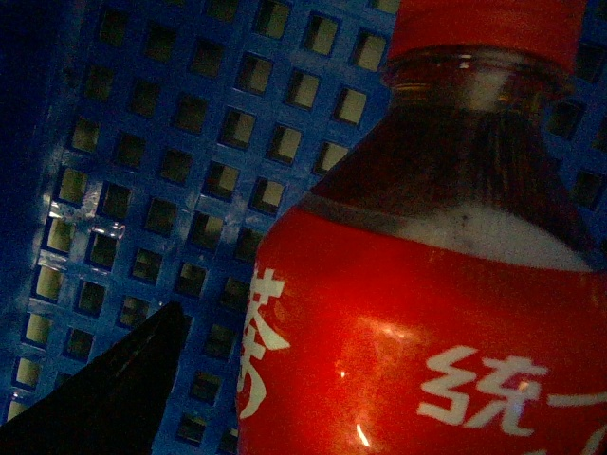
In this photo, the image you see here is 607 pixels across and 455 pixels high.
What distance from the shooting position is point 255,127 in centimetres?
10.3

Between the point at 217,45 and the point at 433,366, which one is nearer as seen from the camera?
the point at 433,366

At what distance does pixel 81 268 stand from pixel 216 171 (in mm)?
50

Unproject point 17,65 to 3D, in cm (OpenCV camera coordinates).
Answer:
(-7.2, -4.2, 9.4)

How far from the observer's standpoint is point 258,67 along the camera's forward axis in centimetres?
10.3

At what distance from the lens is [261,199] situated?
0.355ft

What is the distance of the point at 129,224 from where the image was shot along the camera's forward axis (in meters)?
0.108

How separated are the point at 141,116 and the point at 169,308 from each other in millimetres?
54

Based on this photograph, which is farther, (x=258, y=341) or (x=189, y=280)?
(x=189, y=280)

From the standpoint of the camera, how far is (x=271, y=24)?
101 millimetres

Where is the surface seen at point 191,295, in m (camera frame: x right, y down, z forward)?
(-0.033, 0.019, 0.111)

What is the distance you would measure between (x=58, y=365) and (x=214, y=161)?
0.079m

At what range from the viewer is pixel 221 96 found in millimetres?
102

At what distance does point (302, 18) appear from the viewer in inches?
3.90

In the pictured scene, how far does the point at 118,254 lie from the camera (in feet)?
0.360

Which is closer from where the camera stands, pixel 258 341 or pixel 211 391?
pixel 258 341

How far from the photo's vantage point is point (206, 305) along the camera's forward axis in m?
0.111

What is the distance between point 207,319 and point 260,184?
0.140 feet

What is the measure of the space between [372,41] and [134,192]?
0.078 m

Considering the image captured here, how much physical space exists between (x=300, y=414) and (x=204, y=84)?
0.279 feet

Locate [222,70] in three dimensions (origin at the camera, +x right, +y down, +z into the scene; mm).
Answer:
(-22, -44, 102)
